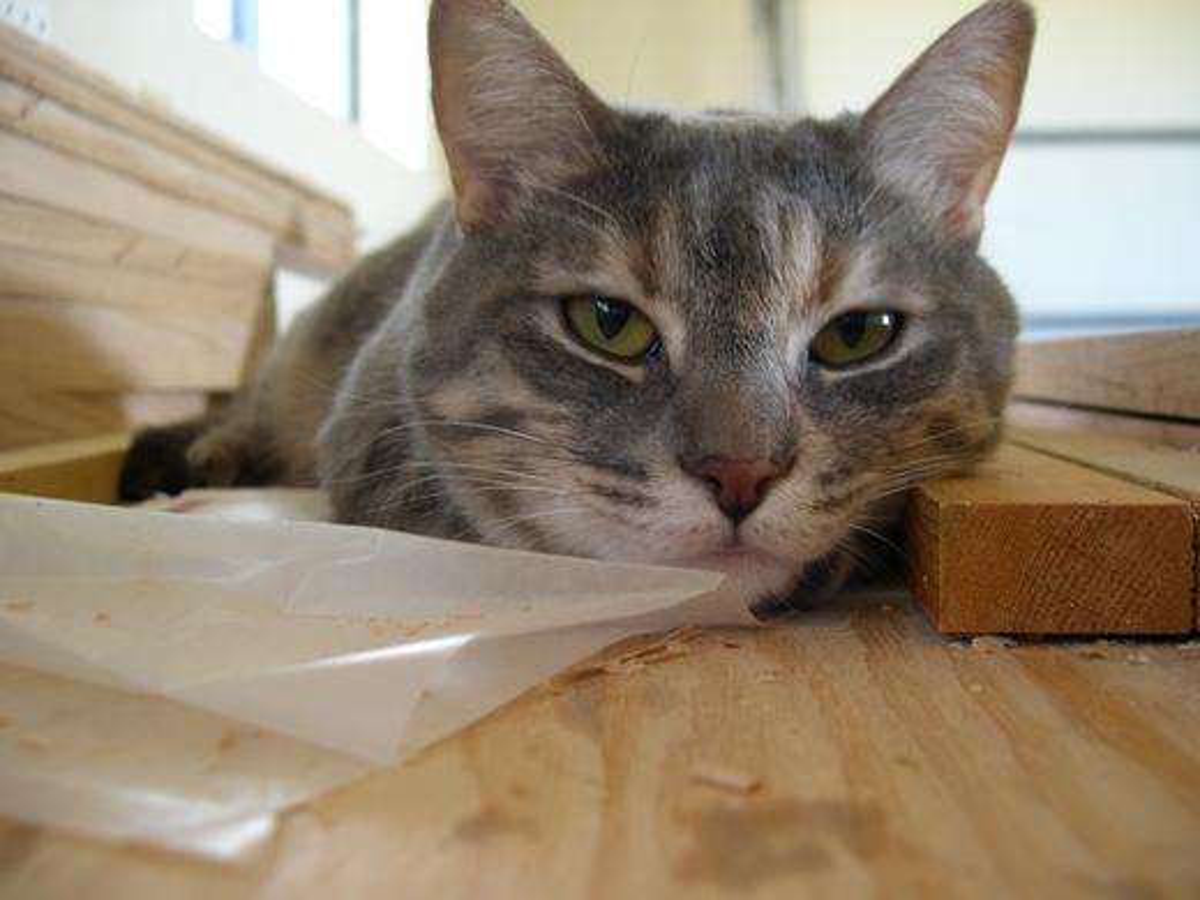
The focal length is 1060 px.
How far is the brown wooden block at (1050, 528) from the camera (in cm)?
16.1
